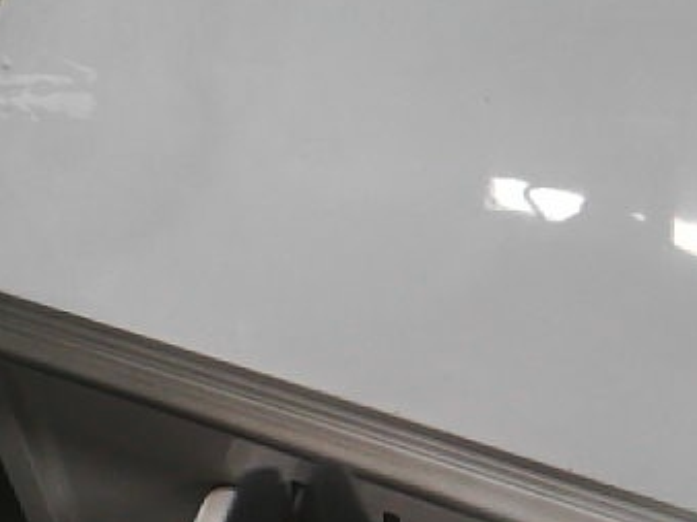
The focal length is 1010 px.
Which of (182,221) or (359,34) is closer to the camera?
(359,34)

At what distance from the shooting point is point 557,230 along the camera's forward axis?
0.877ft

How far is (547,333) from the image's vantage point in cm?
27.1

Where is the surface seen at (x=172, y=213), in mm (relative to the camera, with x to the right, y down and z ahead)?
(-52, -14, 297)

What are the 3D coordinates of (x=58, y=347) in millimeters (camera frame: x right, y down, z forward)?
(-89, 27, 307)

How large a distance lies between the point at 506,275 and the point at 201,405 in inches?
3.81

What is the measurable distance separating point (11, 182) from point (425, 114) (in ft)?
0.432

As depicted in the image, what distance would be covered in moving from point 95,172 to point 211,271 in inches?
1.85

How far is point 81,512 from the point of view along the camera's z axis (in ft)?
1.634

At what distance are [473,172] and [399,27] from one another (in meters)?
0.044

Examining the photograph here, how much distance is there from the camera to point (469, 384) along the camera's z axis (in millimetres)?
278

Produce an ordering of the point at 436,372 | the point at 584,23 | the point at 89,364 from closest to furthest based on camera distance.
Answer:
the point at 584,23, the point at 436,372, the point at 89,364

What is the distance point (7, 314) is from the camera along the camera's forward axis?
0.313 meters

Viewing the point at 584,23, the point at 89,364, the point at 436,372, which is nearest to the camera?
the point at 584,23

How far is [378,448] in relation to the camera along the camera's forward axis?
28.4 cm

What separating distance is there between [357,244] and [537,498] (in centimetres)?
8.4

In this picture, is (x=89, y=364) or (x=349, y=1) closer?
(x=349, y=1)

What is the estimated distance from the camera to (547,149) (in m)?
0.266

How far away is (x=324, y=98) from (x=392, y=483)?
4.30 inches

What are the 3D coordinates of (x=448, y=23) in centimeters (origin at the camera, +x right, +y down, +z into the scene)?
(2.6, -6.3, 26.9)

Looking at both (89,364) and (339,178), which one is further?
(89,364)

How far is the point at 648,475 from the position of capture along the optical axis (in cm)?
26.8

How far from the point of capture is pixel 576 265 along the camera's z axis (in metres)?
0.267
